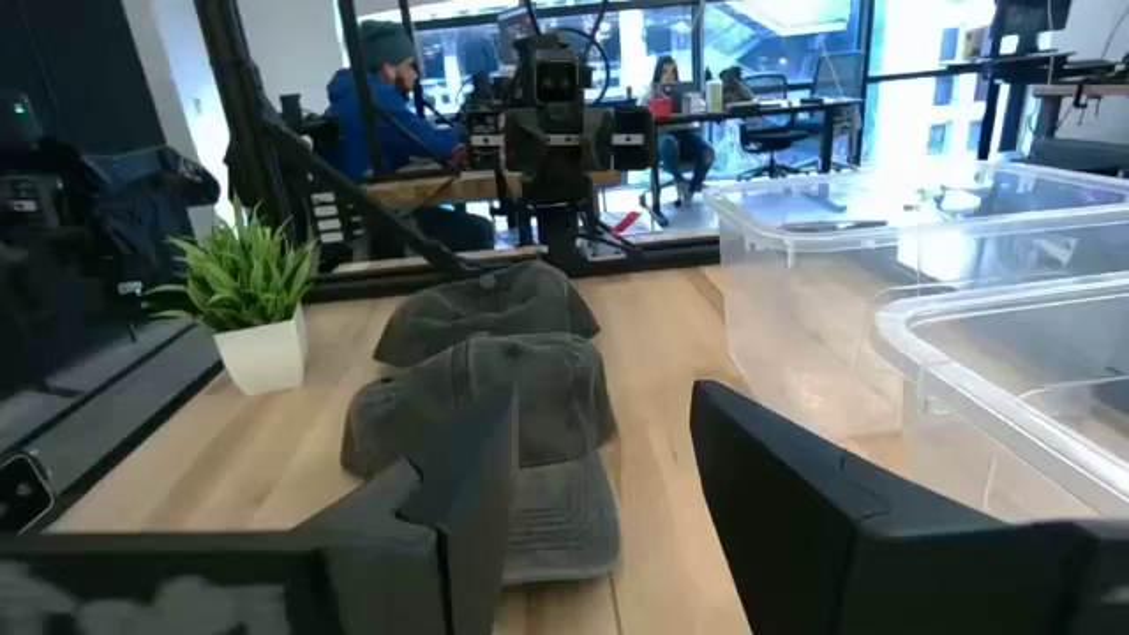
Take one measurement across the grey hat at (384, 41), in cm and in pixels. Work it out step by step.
Physical size: about 16.1 cm
Edge pixels: (362, 47), (406, 36)
Size in pixels = sqrt((406 - 362)^2 + (47 - 36)^2) = 45 px
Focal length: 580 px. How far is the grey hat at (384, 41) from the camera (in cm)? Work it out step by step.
Distance from the camera = focal length * physical size / size in pixels = 580 * 16.1 / 45 = 207.5 cm
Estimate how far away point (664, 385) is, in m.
0.478
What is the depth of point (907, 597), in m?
0.053
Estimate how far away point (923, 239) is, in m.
0.319
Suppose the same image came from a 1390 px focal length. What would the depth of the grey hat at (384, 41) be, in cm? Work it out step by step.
Distance from the camera = focal length * physical size / size in pixels = 1390 * 16.1 / 45 = 497.3 cm
